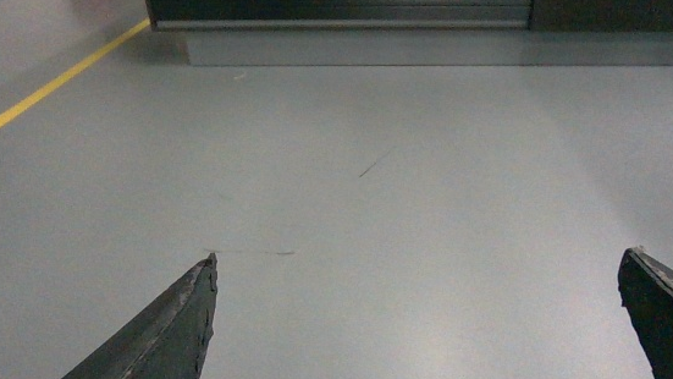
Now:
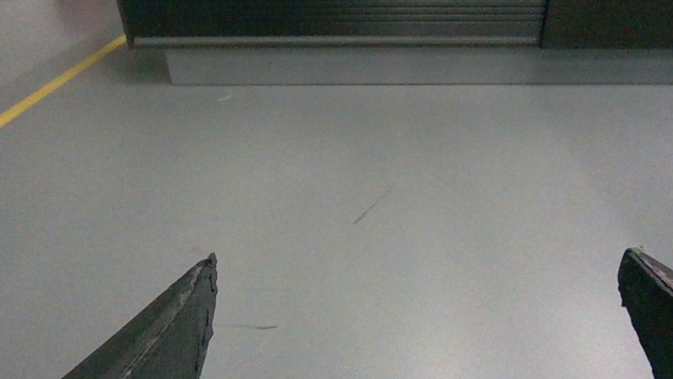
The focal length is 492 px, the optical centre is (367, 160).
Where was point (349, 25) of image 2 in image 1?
[353, 9]
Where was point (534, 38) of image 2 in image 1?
[523, 22]
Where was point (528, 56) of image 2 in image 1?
[518, 39]
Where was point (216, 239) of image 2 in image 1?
[237, 192]
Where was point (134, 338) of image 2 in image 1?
on the gripper
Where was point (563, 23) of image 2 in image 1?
[550, 8]
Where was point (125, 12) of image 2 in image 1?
out of view
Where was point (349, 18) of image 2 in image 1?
[353, 4]
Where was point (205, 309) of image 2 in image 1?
on the gripper
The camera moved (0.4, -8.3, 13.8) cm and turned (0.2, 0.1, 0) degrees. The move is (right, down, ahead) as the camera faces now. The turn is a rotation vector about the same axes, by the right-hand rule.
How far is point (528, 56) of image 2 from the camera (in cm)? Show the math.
Same point in image 1: (518, 39)
Lens distortion: small
Corrected for the turn = (518, 39) rotated by (-0.2, -0.1, 0) degrees = (517, 41)
Parallax in y = 41 − 56 = -15 px
Pixels from centre = 41 − 160 = -119 px
Depth = (focal length × move down − pixels from centre × move ahead) ÷ parallax = (492 × (-8.3) − (-119) × 13.8) ÷ (-15) = (-4083.6 − (-1642.2)) ÷ (-15) = -2441.4 ÷ (-15) = 162.8 cm
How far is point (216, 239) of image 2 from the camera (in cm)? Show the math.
Same point in image 1: (237, 192)
Lens distortion: small
Corrected for the turn = (237, 192) rotated by (-0.2, -0.1, 0) degrees = (236, 194)
Parallax in y = 194 − 239 = -45 px
Pixels from centre = 194 − 160 = 34 px
Depth = (focal length × move down − pixels from centre × move ahead) ÷ parallax = (492 × (-8.3) − 34 × 13.8) ÷ (-45) = (-4083.6 − 469.2) ÷ (-45) = -4552.8 ÷ (-45) = 101.2 cm
